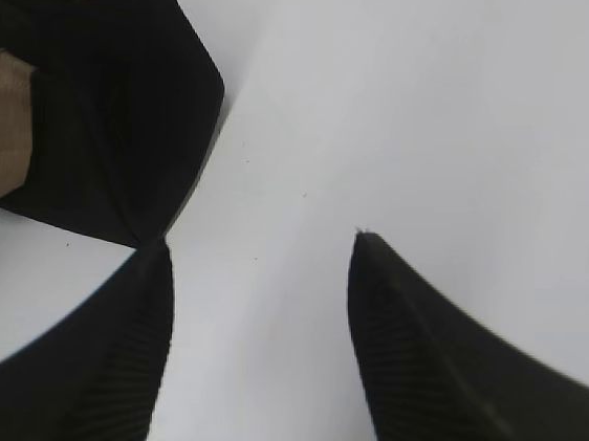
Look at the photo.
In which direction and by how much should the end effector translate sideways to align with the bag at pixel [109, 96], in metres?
Left by 0.084 m.

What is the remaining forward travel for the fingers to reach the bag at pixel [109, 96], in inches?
7.4 in.

